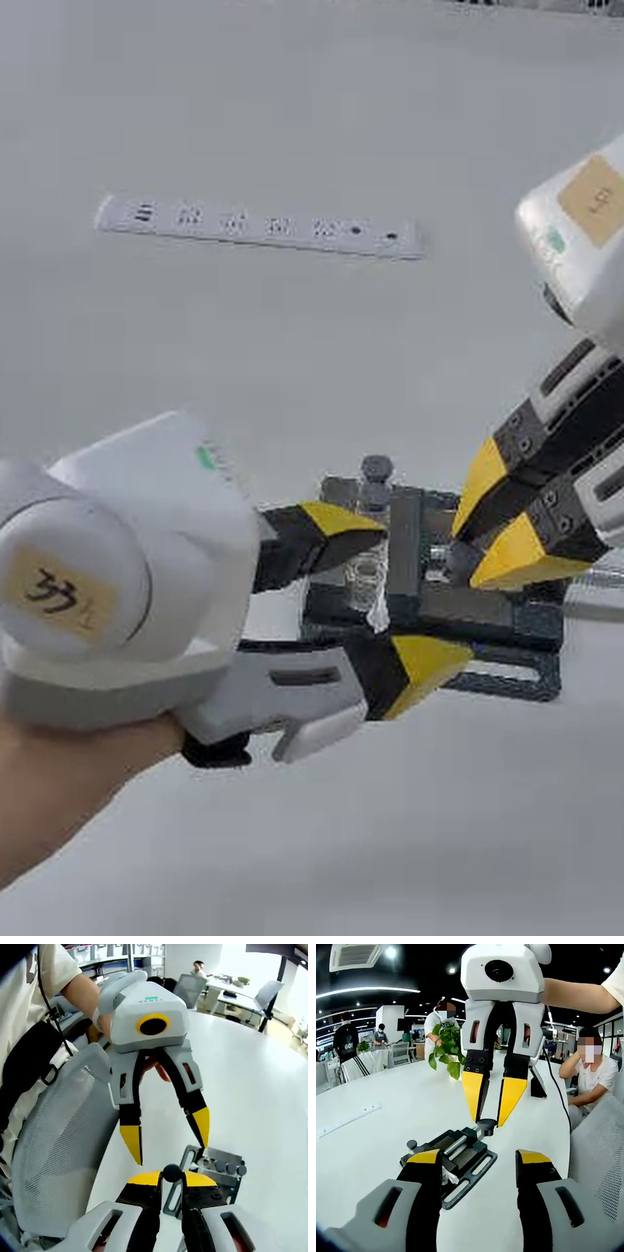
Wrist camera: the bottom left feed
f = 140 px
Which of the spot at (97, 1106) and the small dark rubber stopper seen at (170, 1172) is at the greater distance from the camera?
My answer is the spot at (97, 1106).
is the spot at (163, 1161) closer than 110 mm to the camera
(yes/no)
No.
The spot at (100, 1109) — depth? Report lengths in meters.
Close to 0.32 m.
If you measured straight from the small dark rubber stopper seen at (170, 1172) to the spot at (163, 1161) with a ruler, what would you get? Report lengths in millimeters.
151 mm
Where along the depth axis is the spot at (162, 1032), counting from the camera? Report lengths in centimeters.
It's 12 cm away.
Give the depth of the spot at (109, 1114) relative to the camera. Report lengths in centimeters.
I'd say 33 cm.
